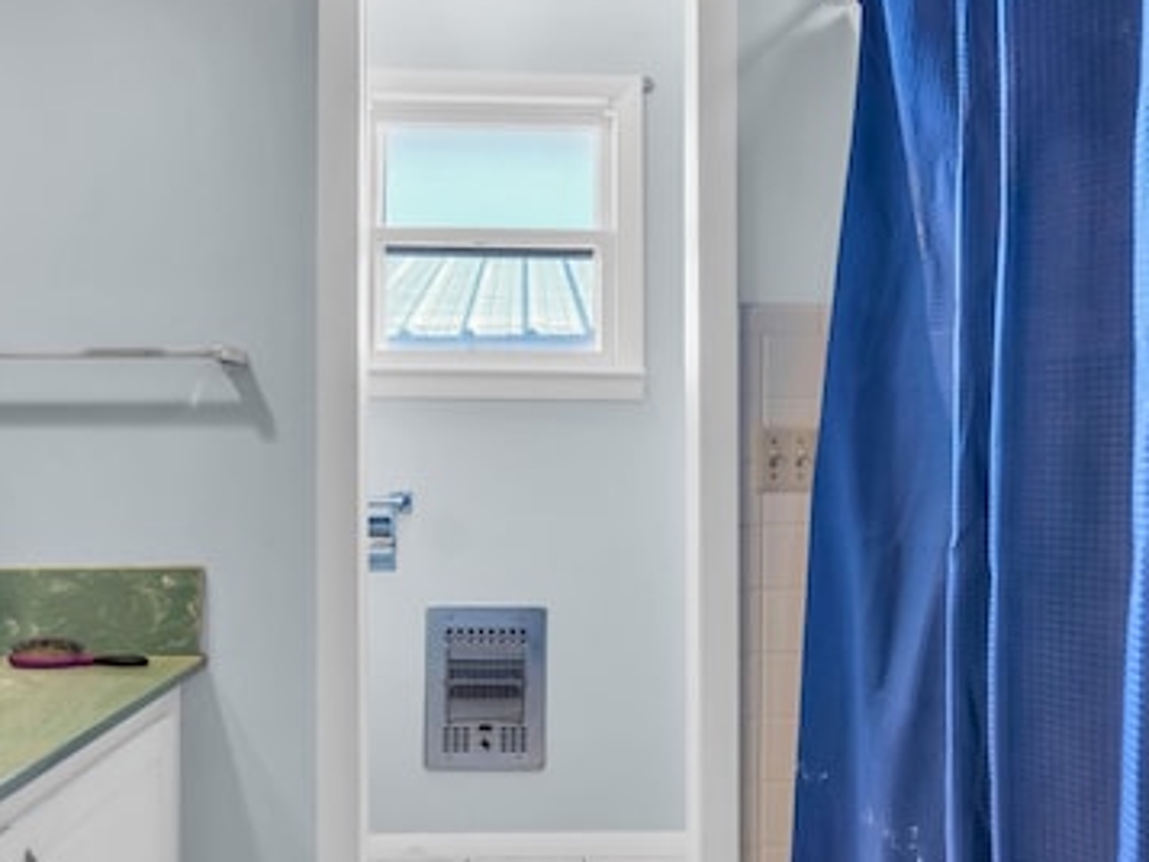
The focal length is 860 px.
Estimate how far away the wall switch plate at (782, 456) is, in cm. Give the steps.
Edges: (784, 426), (784, 492)
True span ~ 12.5 cm
Span in pixels = 492 - 426 = 66 px
Distance from the camera = focal length * true span / span in pixels = 860 * 12.5 / 66 = 162.9 cm
